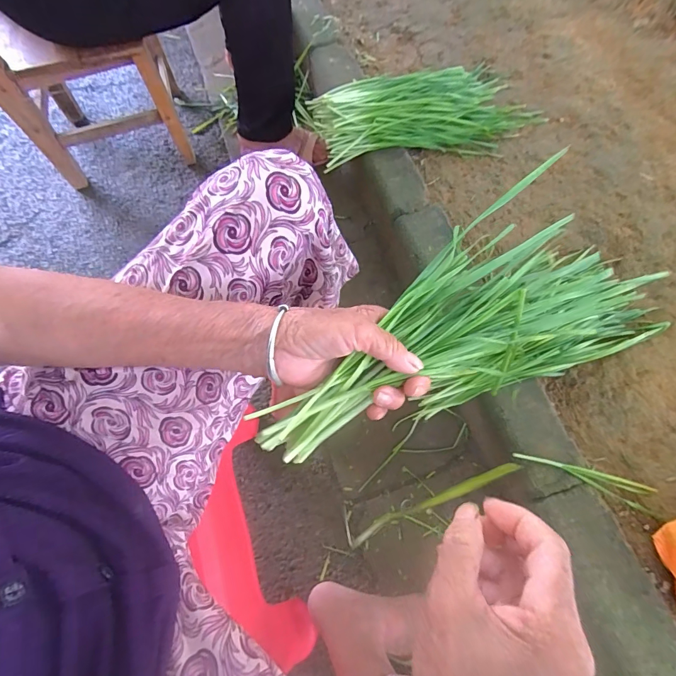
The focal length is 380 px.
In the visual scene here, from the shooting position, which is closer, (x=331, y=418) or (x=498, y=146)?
(x=331, y=418)

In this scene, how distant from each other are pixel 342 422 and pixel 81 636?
203 mm

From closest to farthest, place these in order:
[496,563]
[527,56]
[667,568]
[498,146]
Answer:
1. [496,563]
2. [667,568]
3. [498,146]
4. [527,56]

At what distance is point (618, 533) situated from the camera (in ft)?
1.658

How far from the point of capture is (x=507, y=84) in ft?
2.731

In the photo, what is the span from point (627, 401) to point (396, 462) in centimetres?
37.4

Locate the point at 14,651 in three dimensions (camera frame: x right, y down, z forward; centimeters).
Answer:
(-16.5, 16.0, 19.6)

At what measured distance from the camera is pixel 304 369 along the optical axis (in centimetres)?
27.9

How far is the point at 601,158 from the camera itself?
74.6 centimetres

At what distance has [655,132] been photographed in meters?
0.761

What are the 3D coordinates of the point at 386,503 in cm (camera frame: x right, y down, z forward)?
(8.2, 28.2, 65.3)

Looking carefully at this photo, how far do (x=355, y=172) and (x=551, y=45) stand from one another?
521 mm

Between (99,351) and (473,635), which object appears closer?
(473,635)

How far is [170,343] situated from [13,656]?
0.596ft

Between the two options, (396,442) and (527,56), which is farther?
(527,56)

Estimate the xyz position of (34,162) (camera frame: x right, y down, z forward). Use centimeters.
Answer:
(-74.4, -43.2, 94.3)

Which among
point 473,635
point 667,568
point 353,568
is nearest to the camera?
point 473,635

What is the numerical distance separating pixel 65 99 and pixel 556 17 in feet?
3.837

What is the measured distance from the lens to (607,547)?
495mm

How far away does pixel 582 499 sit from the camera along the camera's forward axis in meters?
0.520

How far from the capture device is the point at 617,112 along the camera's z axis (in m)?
0.777

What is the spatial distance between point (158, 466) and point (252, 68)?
78.2cm

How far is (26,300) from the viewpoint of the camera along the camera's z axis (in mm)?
257
